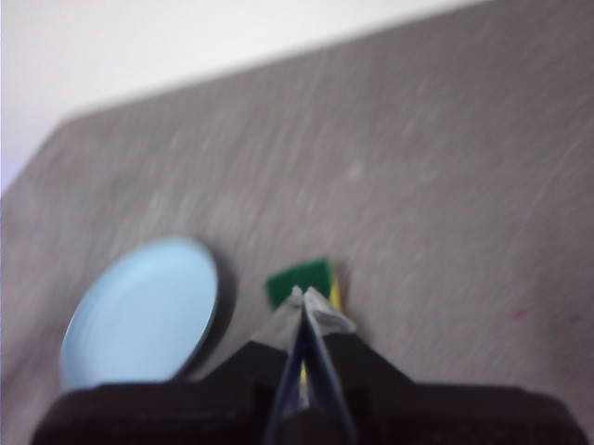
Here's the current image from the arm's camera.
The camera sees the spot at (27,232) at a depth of 72 cm.
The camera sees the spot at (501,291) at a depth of 35 cm.
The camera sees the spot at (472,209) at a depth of 40 cm.
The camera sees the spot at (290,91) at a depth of 67 cm.
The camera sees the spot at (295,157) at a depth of 56 cm.
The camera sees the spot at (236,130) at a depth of 66 cm.
